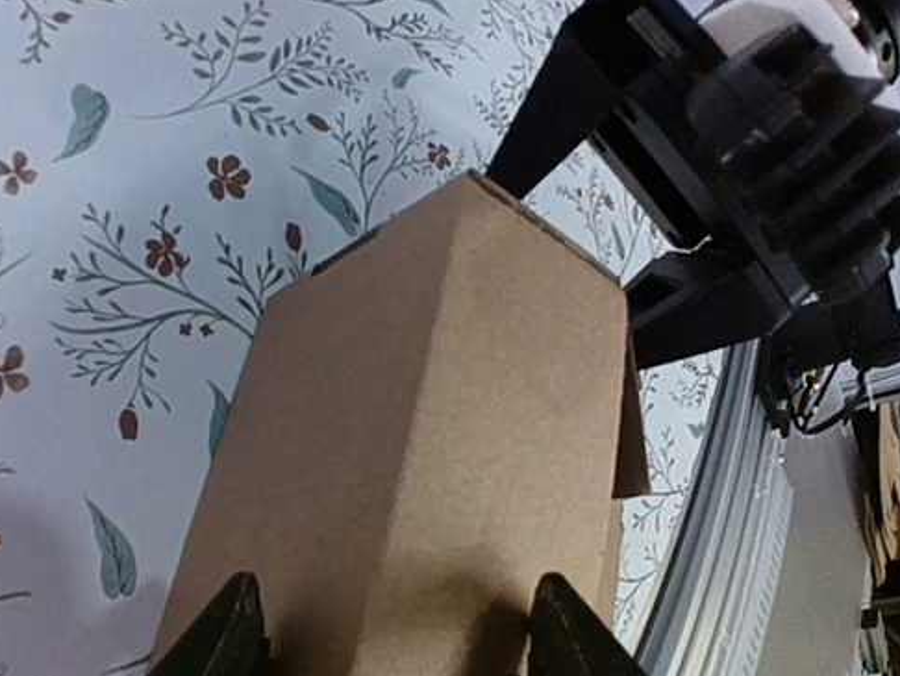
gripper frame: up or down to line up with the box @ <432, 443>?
up

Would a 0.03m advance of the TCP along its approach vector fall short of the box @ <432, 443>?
no

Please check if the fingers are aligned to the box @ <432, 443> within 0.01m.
no

